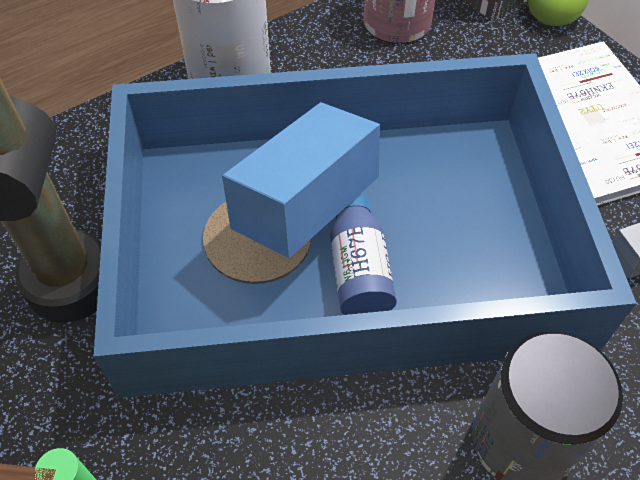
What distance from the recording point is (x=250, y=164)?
556 millimetres

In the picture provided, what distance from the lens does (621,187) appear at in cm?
65.1

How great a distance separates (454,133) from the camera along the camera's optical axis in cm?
70.2

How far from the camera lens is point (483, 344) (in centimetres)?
54.6

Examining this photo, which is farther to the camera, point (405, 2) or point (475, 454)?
point (405, 2)

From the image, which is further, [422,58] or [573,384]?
[422,58]

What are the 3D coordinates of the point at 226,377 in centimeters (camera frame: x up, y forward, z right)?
(-10.3, 54.4, -7.0)

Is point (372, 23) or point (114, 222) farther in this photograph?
point (372, 23)

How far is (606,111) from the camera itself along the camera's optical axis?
2.306 feet

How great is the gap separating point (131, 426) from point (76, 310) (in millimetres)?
104

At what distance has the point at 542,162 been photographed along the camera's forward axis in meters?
0.63

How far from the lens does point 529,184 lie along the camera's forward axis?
668mm

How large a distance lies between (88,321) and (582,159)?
45.8 cm

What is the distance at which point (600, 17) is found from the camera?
1.16 meters

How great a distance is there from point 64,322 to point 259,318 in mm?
157

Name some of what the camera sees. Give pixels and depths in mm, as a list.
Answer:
- bottle [361, 261]: 568 mm
- can [546, 408]: 436 mm

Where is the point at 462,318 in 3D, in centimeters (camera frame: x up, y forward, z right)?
(-5.5, 50.9, 10.0)

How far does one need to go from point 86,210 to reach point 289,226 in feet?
0.72
